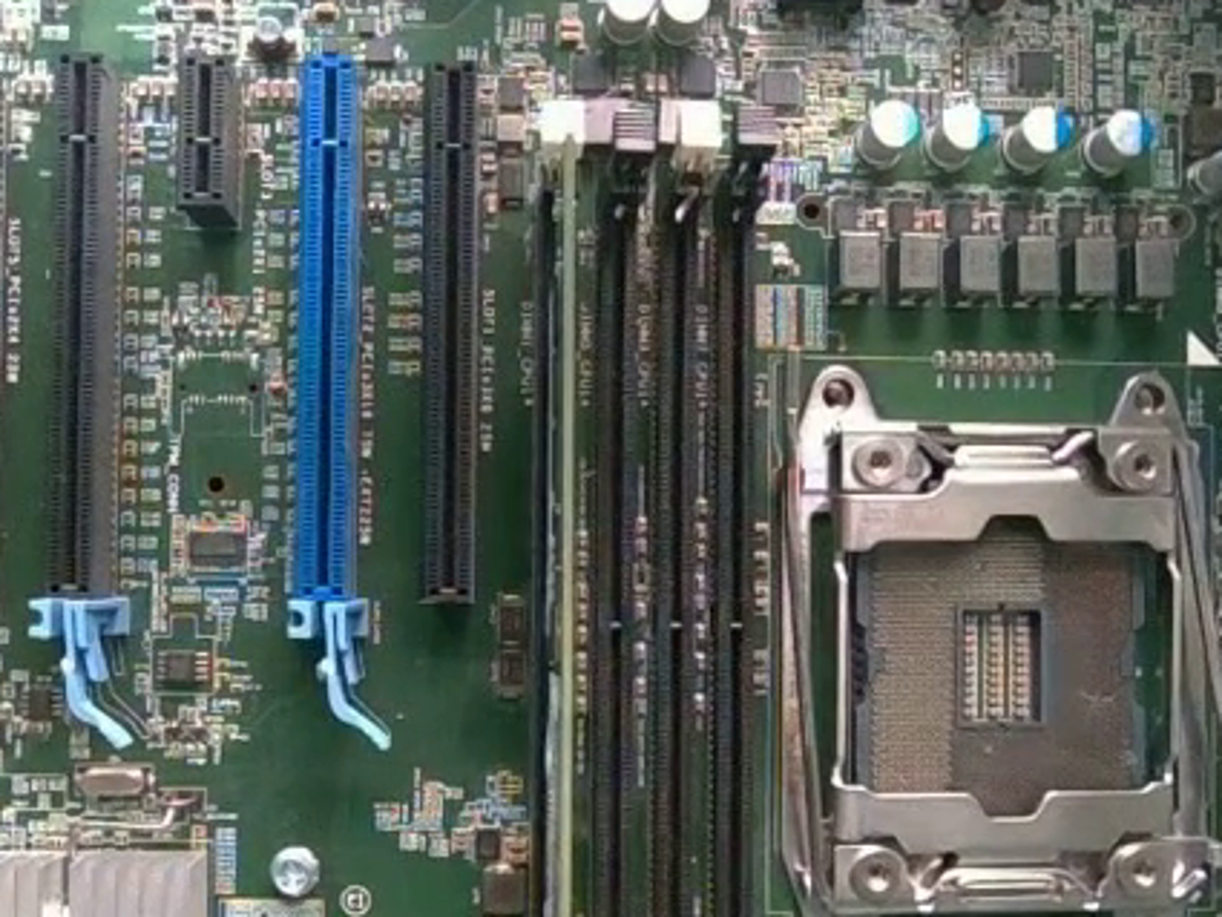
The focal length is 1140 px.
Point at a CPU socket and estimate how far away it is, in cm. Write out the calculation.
Position in the image: (1010, 734)
Edge pixels: (1010, 428), (1015, 913)
Size in the image = sqrt((1015 - 1010)^2 + (913 - 428)^2) = 485 px
True size: about 8.5 cm
Depth = focal length * true size / size in the image = 1140 * 8.5 / 485 = 20.0 cm
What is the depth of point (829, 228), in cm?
20.1
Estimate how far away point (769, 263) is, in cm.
20.1
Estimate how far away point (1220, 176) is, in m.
0.20
